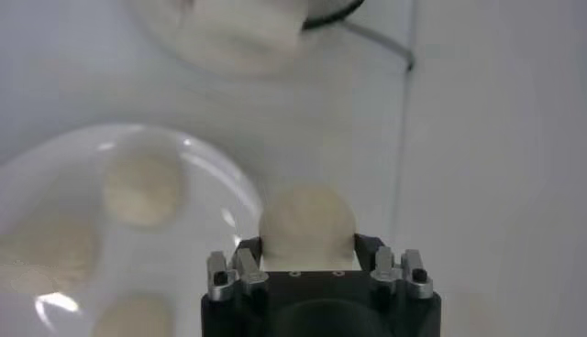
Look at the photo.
distance from camera to the bun at pixel (307, 222) ... 21.9 cm
spatial distance the bun at pixel (307, 222) to the point at (348, 281) ... 6.8 cm
depth of the point at (529, 179) ... 47.4 cm
more remote of the point at (348, 281) and the point at (421, 26) ... The point at (421, 26)
